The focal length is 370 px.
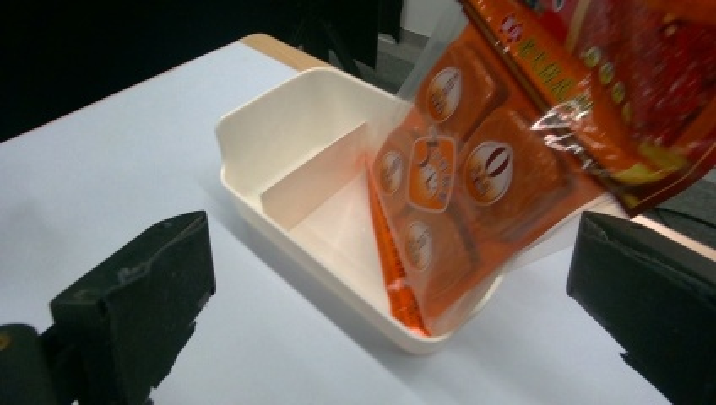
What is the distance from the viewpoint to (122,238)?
332mm

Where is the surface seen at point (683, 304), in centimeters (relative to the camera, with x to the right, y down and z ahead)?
(5.4, 1.7, 6.1)

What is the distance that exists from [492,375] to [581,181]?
0.157 m

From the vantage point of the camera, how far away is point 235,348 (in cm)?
26.8

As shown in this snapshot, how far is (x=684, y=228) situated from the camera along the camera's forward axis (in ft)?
3.632

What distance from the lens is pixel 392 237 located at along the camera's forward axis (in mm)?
303

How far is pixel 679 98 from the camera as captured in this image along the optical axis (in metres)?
0.131

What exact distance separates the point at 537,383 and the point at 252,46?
1.940ft

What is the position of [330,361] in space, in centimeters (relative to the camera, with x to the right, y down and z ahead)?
(-1.9, 11.4, 26.1)

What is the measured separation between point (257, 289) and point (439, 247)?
15.2 centimetres

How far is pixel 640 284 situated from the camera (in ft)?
0.222

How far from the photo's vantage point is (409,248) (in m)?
0.270

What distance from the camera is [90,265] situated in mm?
314

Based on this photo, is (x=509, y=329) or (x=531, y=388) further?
(x=509, y=329)

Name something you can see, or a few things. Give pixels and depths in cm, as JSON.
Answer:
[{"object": "red packet", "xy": [499, 169], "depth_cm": 19.7}]

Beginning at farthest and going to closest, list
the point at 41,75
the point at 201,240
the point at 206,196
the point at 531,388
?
the point at 41,75, the point at 206,196, the point at 531,388, the point at 201,240

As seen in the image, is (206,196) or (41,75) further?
(41,75)

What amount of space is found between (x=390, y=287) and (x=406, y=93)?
15.4 cm
